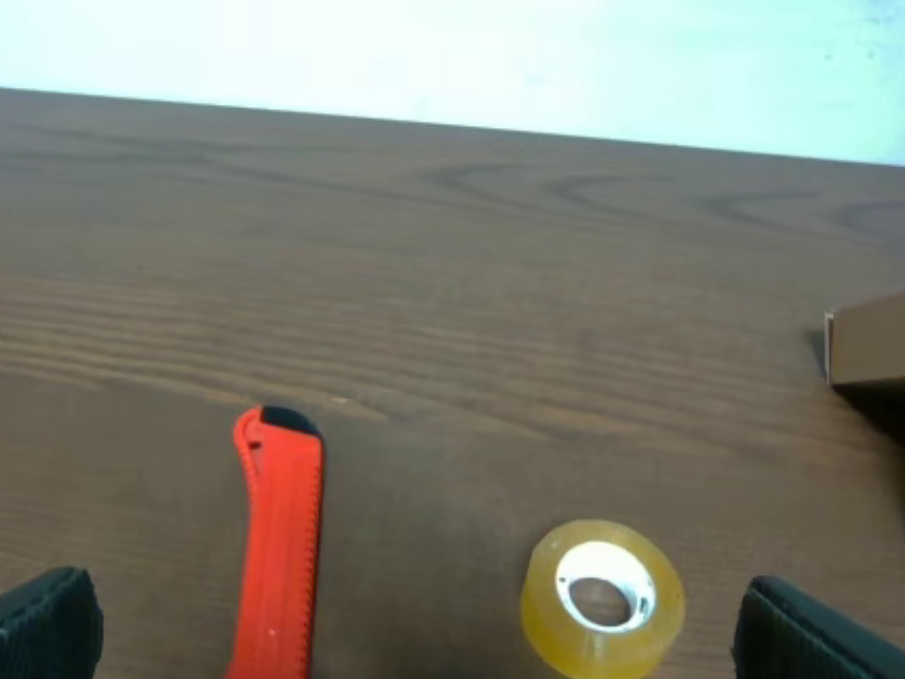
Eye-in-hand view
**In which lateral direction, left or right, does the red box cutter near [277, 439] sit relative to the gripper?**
left

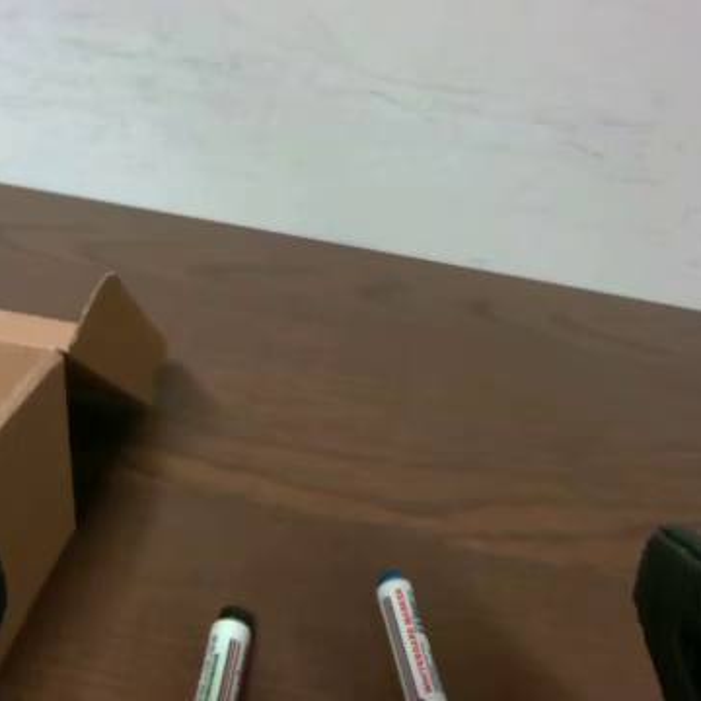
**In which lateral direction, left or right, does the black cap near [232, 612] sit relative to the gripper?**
left

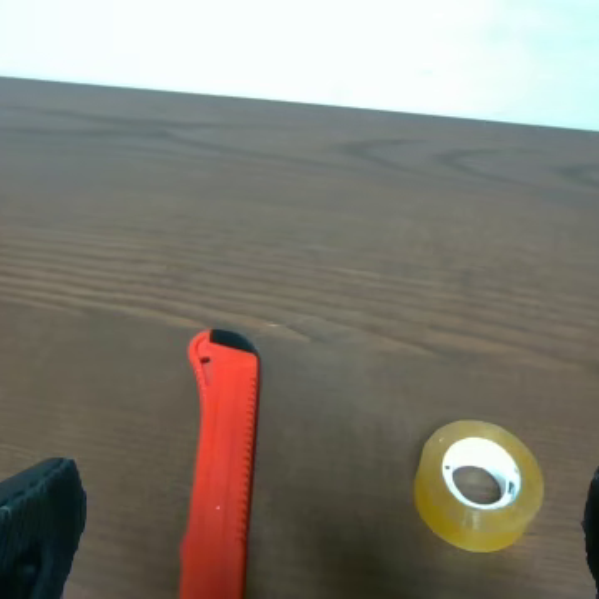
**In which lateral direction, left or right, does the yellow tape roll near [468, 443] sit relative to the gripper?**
right

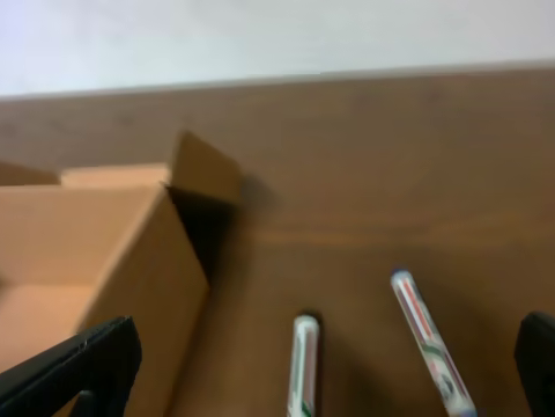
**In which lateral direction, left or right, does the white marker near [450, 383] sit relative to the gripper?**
right

